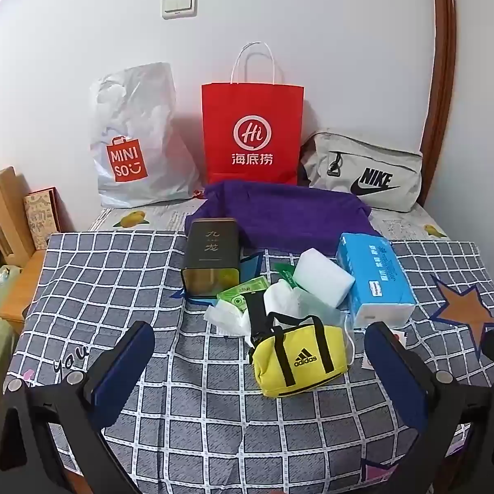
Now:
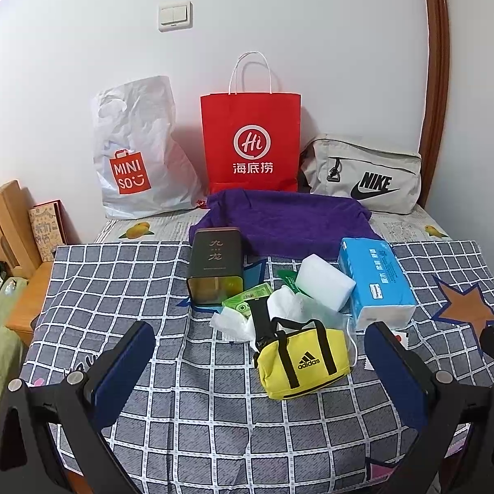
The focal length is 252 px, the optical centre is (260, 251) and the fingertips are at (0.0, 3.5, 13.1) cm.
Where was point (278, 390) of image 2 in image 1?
[273, 388]
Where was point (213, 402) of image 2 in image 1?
[205, 398]
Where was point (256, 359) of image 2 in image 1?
[250, 355]
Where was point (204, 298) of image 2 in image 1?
[199, 290]
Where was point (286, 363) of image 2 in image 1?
[282, 359]
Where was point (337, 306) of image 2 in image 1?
[334, 302]
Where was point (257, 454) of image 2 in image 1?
[250, 454]
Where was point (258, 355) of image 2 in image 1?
[253, 351]
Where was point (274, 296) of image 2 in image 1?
[271, 290]
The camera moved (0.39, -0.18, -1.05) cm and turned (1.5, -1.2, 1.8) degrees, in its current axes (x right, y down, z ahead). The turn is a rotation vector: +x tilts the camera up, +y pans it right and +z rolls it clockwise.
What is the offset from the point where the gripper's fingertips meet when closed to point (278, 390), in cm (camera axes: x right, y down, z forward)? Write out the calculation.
Same point in image 1: (273, 388)
Lens distortion: too large to triangulate
Depth by eye ≈ 24.3 cm
Right of the camera ≈ 2.0 cm
Down from the camera ≈ 15.0 cm
Offset = (right, down, depth) - fingertips = (2.0, 15.0, 24.3) - (0.0, 3.5, 13.1) = (2.0, 11.5, 11.2) cm
Would closing now pinch that exact spot? no
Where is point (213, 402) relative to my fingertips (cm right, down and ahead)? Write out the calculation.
Same point in image 1: (205, 398)
Lens distortion: too large to triangulate
Depth by eye ≈ 24.2 cm
Right of the camera ≈ -5.3 cm
Down from the camera ≈ 16.8 cm
Offset = (right, down, depth) - fingertips = (-5.3, 16.8, 24.2) - (0.0, 3.5, 13.1) = (-5.3, 13.3, 11.1) cm
Would closing now pinch that exact spot? no
